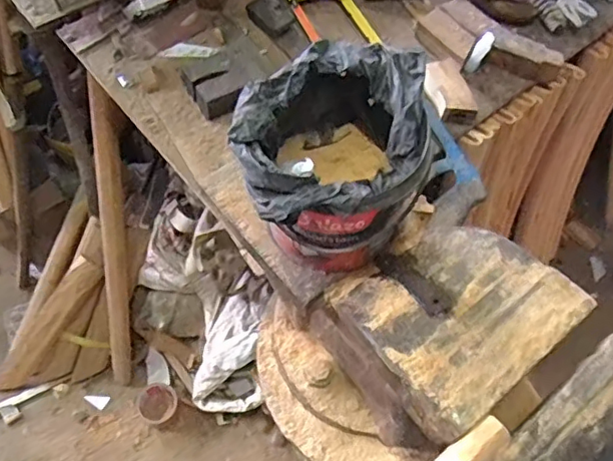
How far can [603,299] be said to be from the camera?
1.540 meters

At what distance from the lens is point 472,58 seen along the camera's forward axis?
0.797 meters

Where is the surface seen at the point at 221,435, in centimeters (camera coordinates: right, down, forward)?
(-18.2, 44.0, 123.7)

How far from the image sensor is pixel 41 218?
4.218ft

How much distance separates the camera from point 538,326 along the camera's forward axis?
0.398m

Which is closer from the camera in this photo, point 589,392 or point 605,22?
point 589,392

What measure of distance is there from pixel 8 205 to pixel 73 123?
29.6 cm

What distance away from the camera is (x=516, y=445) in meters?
0.365

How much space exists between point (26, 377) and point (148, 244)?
445mm

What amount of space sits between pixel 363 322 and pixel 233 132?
0.541ft

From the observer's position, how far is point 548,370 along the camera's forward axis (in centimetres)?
151.8

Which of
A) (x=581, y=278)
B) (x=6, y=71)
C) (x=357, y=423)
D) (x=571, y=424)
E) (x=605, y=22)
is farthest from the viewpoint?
(x=581, y=278)

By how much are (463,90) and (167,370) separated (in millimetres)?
876

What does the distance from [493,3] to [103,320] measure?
3.168 feet

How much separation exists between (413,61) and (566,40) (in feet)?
1.894

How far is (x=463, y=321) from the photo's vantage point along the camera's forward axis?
0.404 meters

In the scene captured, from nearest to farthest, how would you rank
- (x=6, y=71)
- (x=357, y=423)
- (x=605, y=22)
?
(x=357, y=423)
(x=605, y=22)
(x=6, y=71)

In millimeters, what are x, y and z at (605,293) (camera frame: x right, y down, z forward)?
(799, 167, 1537)

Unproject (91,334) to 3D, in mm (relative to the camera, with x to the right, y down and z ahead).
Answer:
(-463, 224, 1240)

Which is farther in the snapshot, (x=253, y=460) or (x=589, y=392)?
(x=253, y=460)

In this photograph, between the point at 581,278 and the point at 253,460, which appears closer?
the point at 253,460

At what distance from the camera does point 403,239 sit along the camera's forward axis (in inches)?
19.37

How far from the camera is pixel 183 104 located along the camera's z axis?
2.470 ft
